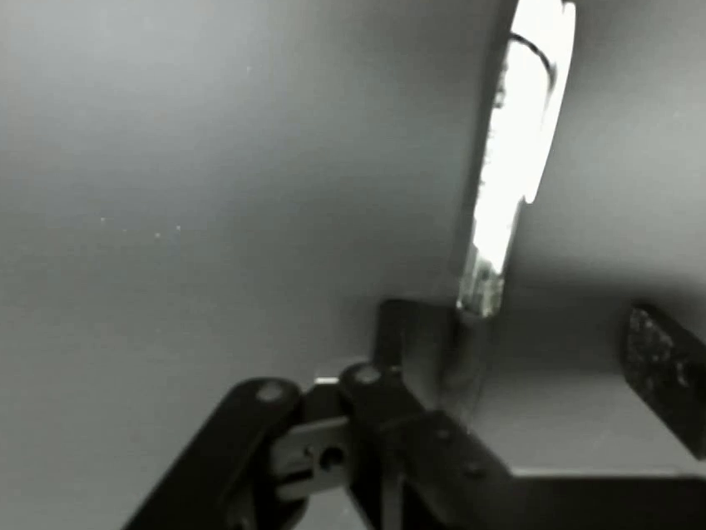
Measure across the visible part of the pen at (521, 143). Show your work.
Actual size ~ 1.6 cm
Edge pixels: (487, 135), (549, 150)
Size in pixels = sqrt((549 - 487)**2 + (150 - 135)**2) = 64 px
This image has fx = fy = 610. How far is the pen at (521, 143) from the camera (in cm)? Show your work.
Depth = focal length * actual size / size in pixels = 610 * 1.6 / 64 = 15.2 cm
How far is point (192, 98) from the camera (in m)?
0.153
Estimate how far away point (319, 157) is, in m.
0.157
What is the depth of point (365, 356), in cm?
17.7
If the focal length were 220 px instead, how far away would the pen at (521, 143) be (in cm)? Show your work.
Depth = focal length * actual size / size in pixels = 220 * 1.6 / 64 = 5.5 cm
